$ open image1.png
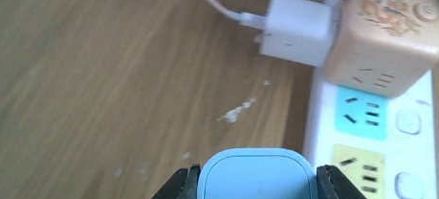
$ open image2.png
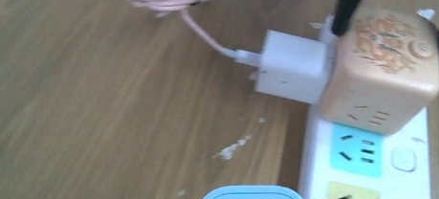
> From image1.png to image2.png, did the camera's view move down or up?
Up
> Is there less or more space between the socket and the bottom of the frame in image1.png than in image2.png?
More
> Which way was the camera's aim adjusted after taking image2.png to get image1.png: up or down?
Down
